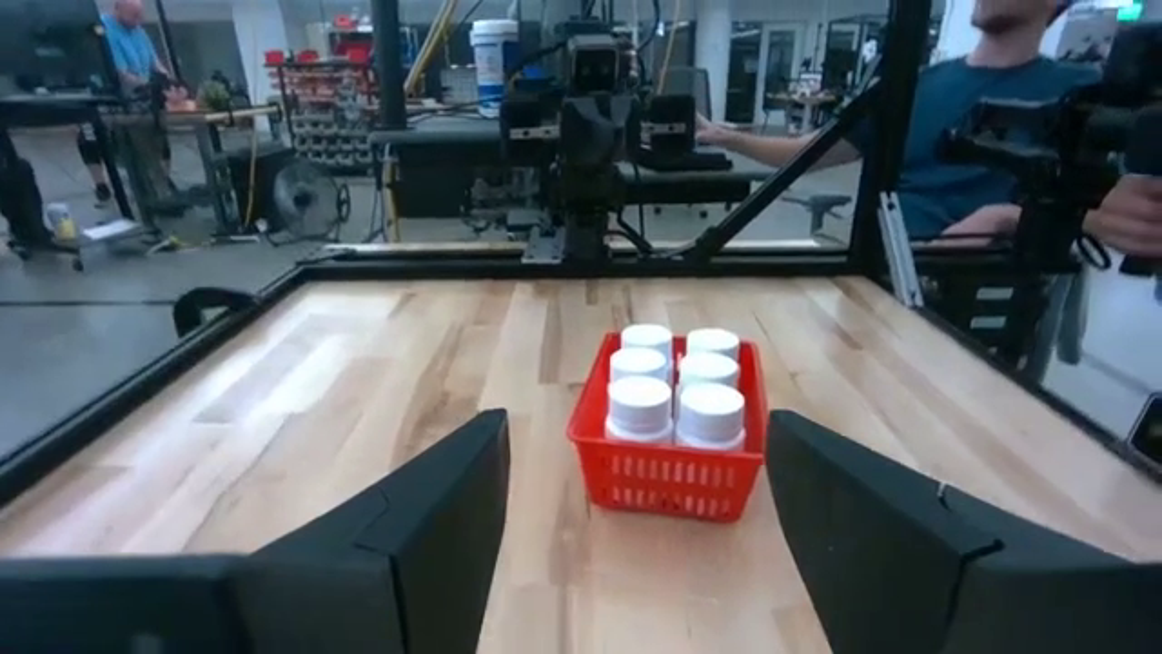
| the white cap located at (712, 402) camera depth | 30.3 centimetres |
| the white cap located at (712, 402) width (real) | 3.3 centimetres |
